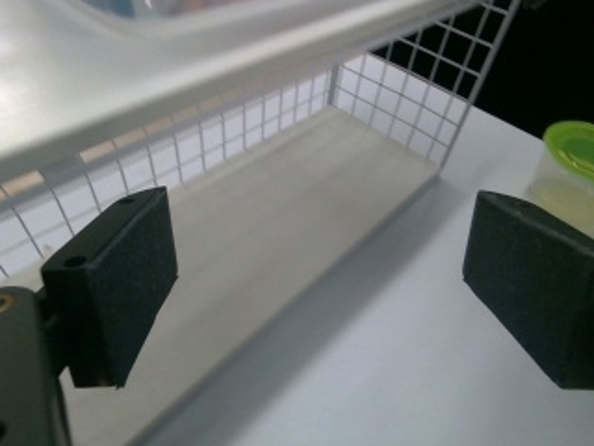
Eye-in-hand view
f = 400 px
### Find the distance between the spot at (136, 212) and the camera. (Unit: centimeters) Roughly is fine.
~9 centimeters

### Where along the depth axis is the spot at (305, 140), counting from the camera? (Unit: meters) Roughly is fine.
~0.43 meters

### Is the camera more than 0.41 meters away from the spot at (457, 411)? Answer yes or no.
no

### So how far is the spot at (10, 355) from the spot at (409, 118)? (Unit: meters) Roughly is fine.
~0.51 meters

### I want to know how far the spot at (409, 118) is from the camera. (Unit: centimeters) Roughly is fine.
~50 centimeters

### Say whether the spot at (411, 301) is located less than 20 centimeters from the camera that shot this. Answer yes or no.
no

